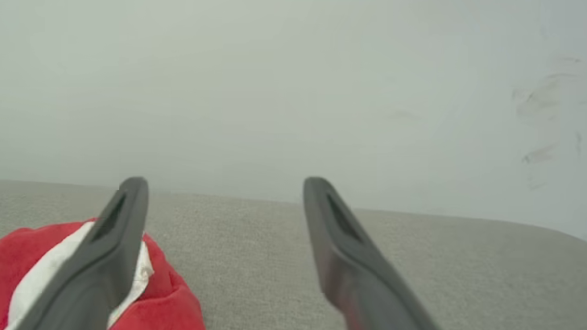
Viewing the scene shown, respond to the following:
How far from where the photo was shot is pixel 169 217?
41.2cm

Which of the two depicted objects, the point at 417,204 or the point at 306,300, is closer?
the point at 306,300

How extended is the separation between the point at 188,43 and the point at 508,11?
456 millimetres

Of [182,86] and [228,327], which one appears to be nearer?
[228,327]

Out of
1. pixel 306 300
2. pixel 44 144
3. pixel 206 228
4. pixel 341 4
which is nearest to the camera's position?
pixel 306 300

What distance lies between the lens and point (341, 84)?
62.7 cm

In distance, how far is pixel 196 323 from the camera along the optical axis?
23.6cm

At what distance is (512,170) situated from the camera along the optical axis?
0.681 meters

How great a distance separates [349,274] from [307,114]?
0.573m

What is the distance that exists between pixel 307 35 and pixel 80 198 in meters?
0.395

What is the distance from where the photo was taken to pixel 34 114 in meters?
0.639

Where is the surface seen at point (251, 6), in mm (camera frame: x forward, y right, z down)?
(582, -63, -236)

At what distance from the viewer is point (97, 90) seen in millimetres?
624

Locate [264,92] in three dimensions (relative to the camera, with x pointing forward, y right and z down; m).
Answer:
(0.630, -0.048, -0.116)

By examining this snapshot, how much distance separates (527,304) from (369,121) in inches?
13.93

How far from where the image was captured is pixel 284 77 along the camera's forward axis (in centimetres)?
62.2

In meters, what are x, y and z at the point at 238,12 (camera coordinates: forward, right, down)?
(0.584, -0.083, -0.230)

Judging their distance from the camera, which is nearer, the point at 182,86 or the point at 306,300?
the point at 306,300

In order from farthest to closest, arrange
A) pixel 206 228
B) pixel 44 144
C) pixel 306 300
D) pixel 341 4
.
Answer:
pixel 44 144, pixel 341 4, pixel 206 228, pixel 306 300

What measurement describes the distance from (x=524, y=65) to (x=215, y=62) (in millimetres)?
449

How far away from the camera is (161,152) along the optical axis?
2.191ft

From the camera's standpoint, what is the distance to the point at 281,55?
609 mm

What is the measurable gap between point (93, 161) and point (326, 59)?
0.447 m
